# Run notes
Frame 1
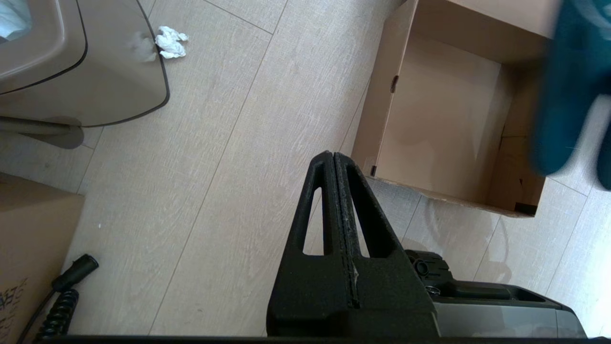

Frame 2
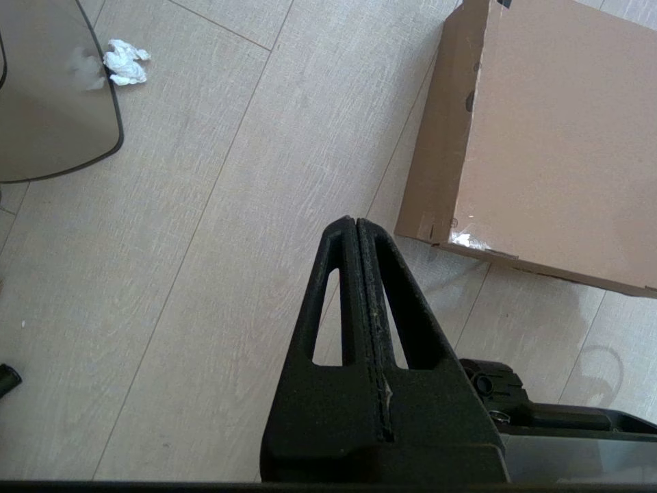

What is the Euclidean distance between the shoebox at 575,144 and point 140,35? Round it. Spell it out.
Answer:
twenty-two inches
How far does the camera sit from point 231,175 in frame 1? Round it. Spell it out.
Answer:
twenty-four inches
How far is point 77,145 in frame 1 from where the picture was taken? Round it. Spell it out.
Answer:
twenty-two inches
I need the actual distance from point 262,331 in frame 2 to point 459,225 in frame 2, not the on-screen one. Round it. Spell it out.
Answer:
twelve inches
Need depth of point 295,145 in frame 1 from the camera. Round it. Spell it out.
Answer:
twenty-five inches
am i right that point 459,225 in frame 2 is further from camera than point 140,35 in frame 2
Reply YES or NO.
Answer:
NO
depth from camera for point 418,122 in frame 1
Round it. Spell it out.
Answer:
twenty-six inches
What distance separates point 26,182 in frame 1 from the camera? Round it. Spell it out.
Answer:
twenty-one inches
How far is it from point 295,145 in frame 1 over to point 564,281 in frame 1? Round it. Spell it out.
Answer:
thirty inches
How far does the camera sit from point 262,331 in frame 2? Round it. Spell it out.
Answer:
twenty-five inches
